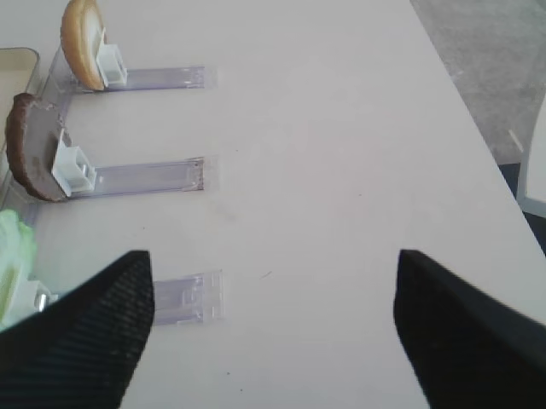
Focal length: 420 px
Tell me the distance from the camera to the bun near (82,25). (Unit: cm) 40.2 cm
For a straight-on approach to the bun near (82,25), what lateral and vertical repositioning does the gripper need first (cm)? left: 18.2 cm and up: 6.8 cm
